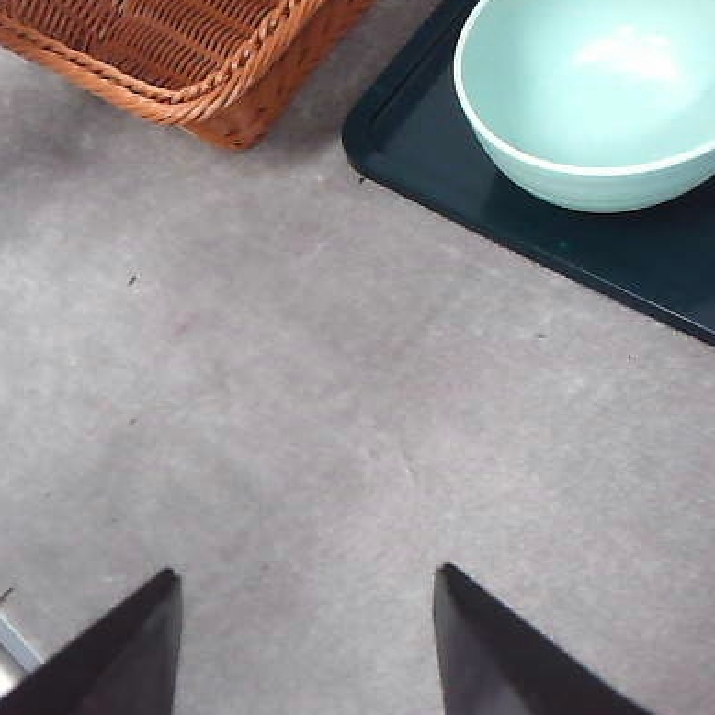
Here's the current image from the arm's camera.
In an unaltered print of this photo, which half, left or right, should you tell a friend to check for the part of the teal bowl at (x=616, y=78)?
Right

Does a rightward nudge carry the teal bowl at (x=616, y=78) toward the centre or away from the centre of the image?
Away from the centre

